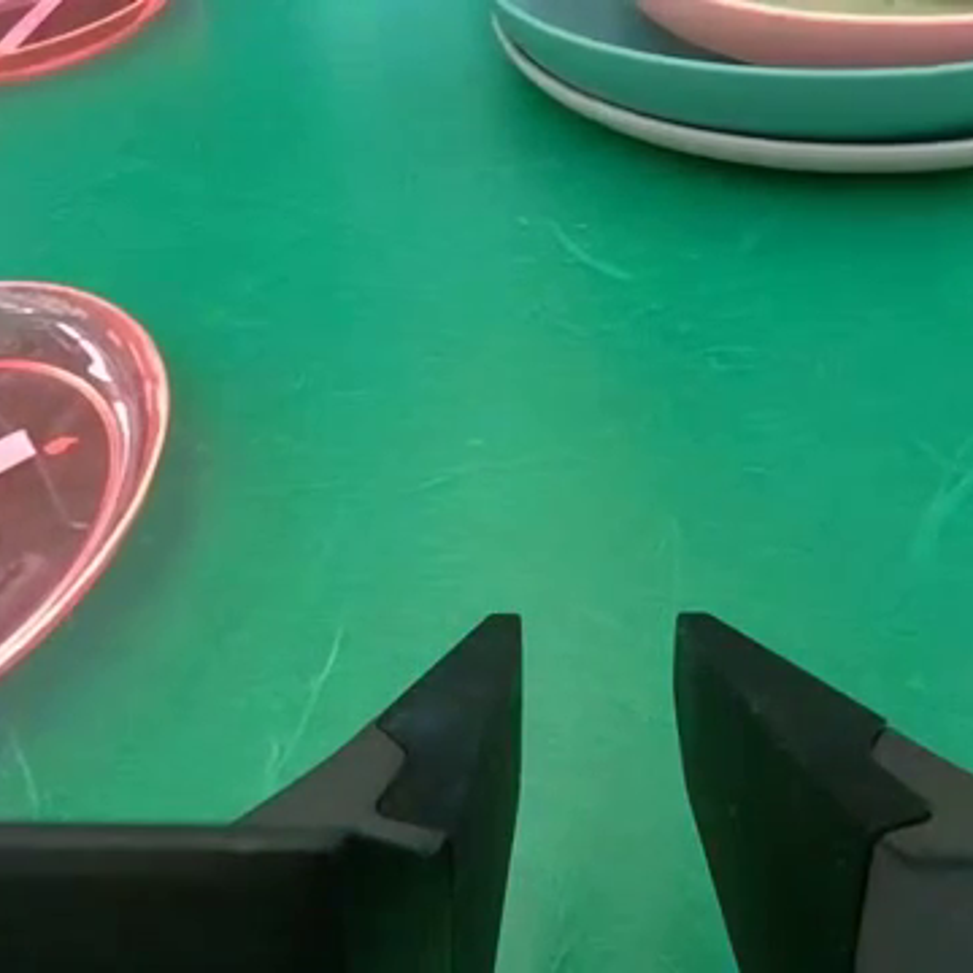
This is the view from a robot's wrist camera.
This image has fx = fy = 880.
> You're looking through the wrist camera. How would you move to aim straight at the grey-white plate near (836,158)?
right 75 millimeters; up 61 millimeters
> Estimate depth: the grey-white plate near (836,158).
231 millimeters
